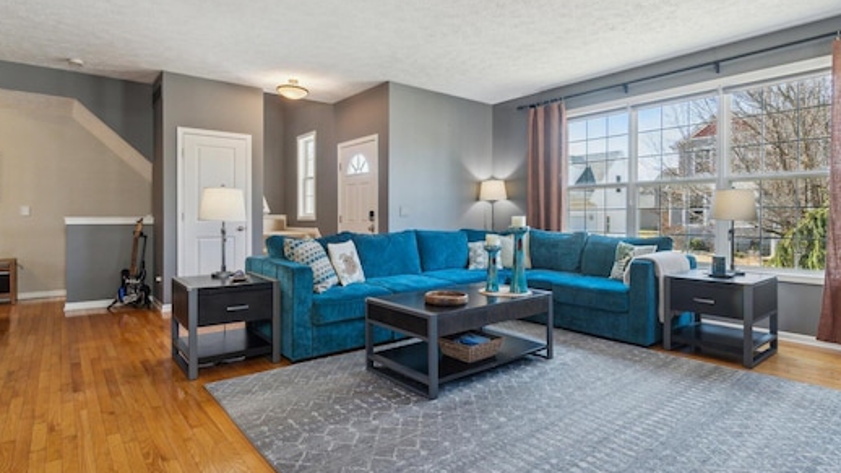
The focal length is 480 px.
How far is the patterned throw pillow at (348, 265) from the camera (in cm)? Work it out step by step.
Endpoints: (340, 241), (352, 284)
Actual size ≈ 37.0 cm
Apparent size = √((352 - 340)² + (284 - 241)²) = 45 px
Depth = focal length × actual size / apparent size = 480 × 37.0 / 45 = 394.7 cm
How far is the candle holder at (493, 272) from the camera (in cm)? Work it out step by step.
Endpoints: (492, 244), (492, 293)
Actual size ≈ 35.7 cm
Apparent size = 293 - 244 = 49 px
Depth = focal length × actual size / apparent size = 480 × 35.7 / 49 = 349.7 cm
